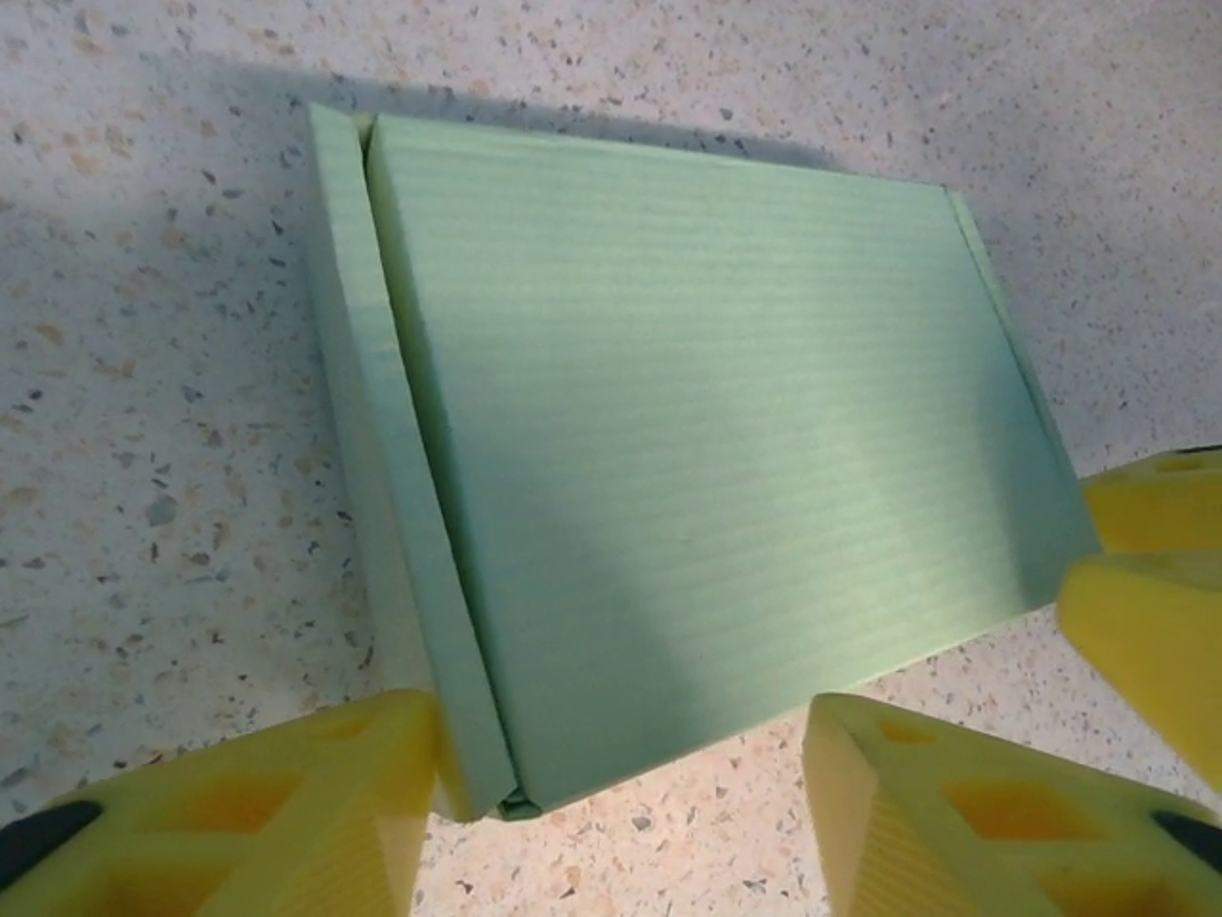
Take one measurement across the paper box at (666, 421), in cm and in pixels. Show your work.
Physical size ≈ 10.0 cm
Endpoints: (552, 135), (783, 712)
Apparent size = √((783 - 552)² + (712 - 135)²) = 622 px
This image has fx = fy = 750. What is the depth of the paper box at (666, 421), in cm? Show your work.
Distance from the camera = focal length × physical size / apparent size = 750 × 10.0 / 622 = 12.1 cm
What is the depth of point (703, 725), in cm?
10.5
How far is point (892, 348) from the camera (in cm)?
15.1
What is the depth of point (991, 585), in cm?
14.2
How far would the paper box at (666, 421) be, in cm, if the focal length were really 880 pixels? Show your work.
Distance from the camera = focal length × physical size / apparent size = 880 × 10.0 / 622 = 14.1 cm
